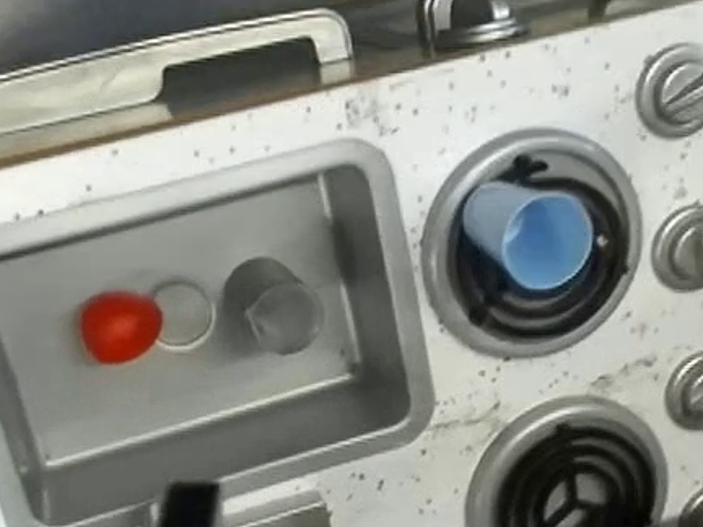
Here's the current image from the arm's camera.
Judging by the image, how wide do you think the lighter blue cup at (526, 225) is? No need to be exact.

0.05 m

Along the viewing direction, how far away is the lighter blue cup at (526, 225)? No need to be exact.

0.59 m

